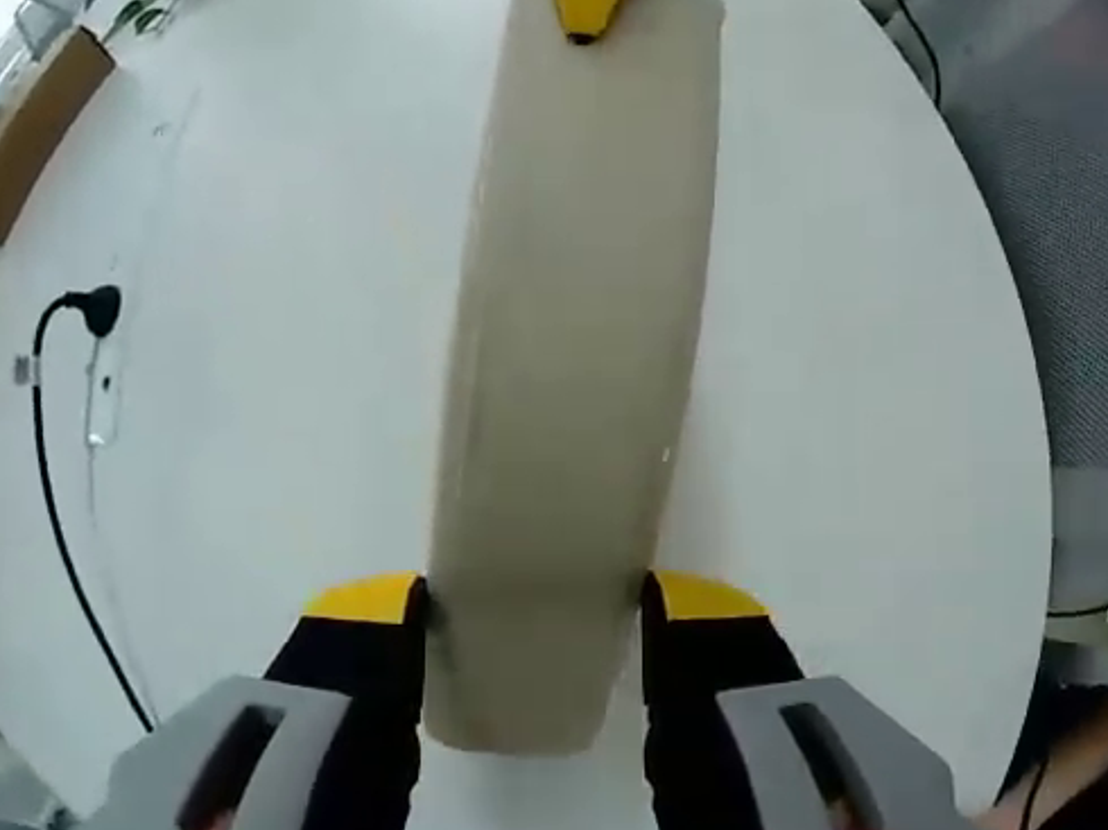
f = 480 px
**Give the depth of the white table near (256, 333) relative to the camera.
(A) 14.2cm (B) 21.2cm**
(B)

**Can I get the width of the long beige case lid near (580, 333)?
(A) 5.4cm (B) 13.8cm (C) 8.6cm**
(A)

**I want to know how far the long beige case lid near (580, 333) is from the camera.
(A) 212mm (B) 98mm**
(B)

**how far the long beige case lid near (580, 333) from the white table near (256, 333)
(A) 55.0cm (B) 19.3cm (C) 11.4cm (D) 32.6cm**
(B)

